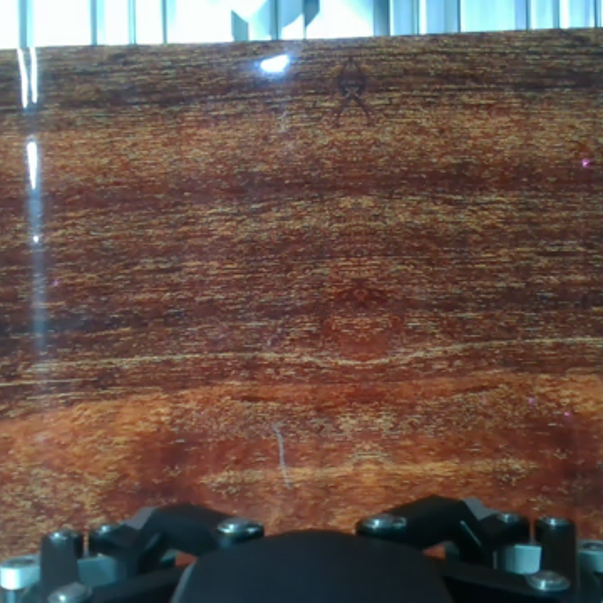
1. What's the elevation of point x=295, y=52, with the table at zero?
0.000 meters.
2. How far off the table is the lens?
0.423 meters.
